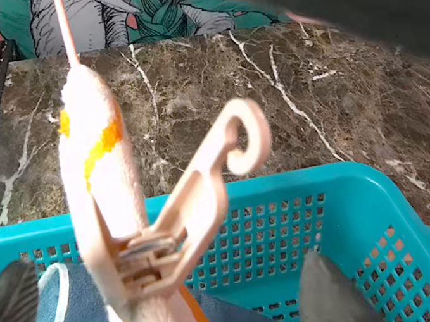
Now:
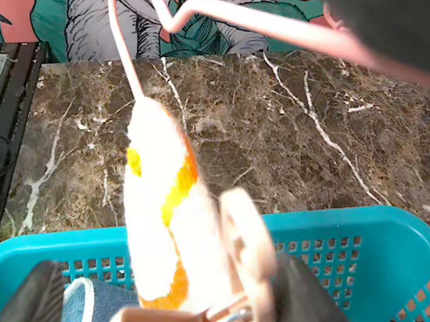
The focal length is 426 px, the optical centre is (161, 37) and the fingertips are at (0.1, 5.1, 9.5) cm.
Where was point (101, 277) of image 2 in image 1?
[75, 260]
